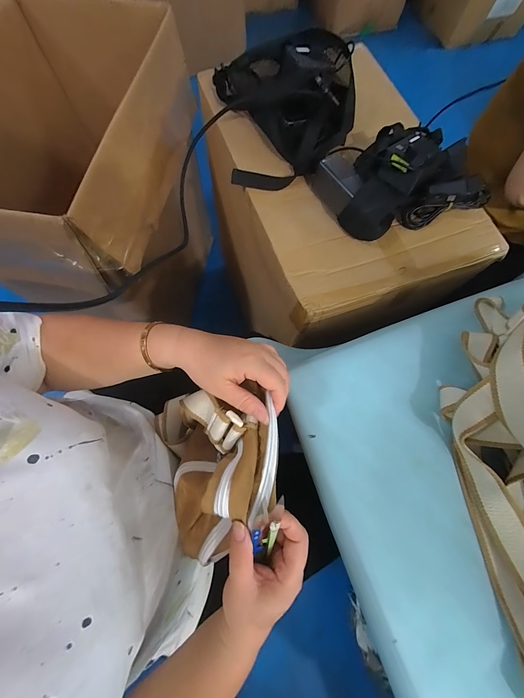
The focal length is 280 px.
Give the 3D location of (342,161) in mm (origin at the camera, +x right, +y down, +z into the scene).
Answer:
(143, -331, 492)

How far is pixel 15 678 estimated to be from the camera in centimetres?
15.4

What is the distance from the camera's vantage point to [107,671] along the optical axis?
188 millimetres

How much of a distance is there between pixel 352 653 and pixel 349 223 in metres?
1.18

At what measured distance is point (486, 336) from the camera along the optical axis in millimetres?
365

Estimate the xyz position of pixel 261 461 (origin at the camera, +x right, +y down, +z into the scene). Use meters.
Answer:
(-0.001, 0.106, 0.262)

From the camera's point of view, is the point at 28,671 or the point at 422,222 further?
the point at 422,222

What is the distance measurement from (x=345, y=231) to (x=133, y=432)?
1.566 feet

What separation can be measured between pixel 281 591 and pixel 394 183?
1.896ft

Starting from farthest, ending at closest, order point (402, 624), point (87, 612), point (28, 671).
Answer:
point (402, 624), point (87, 612), point (28, 671)

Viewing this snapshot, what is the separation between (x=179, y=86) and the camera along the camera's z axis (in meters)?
0.71

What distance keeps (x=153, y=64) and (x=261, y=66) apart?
242 millimetres

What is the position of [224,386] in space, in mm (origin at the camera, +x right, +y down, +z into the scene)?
(-38, 38, 283)

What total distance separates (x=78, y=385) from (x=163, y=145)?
0.62 metres

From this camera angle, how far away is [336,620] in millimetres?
906

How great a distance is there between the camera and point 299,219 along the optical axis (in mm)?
493

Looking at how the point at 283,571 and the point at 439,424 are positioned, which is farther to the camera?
the point at 439,424

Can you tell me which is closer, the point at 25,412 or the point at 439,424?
the point at 25,412

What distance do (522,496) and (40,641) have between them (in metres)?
0.44

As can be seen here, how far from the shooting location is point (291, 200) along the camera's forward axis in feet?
1.67

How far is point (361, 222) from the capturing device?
1.521 feet

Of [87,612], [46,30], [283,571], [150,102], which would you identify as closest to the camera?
[87,612]

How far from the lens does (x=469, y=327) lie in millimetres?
381
